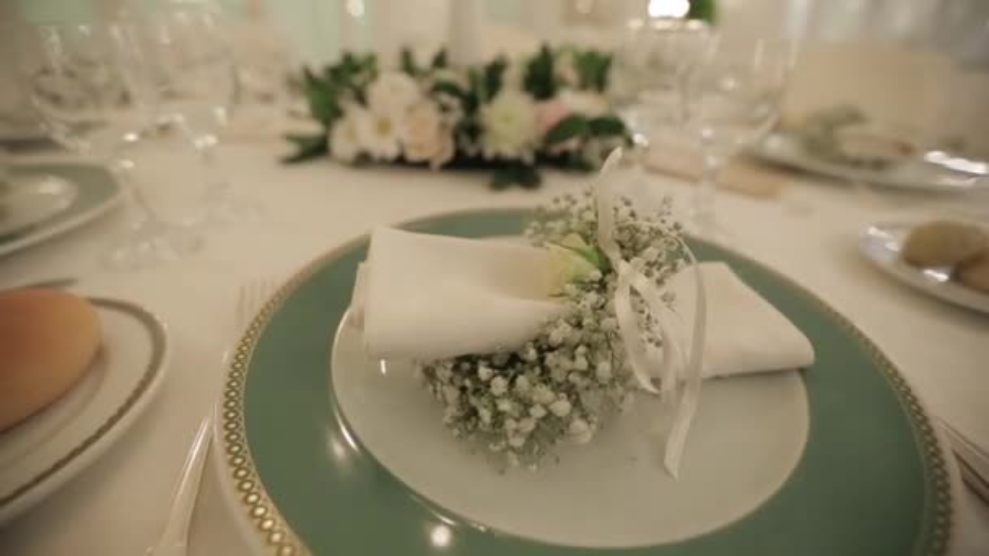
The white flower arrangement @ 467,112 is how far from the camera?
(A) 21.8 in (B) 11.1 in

A

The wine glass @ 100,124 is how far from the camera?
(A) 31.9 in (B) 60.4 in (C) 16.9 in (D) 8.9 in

C

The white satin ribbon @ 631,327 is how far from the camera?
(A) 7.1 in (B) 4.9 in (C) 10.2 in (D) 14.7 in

C

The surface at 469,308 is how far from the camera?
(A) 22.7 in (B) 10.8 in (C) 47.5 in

B

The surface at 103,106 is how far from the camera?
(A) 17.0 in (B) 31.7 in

A

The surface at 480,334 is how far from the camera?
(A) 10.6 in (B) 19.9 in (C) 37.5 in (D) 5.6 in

A

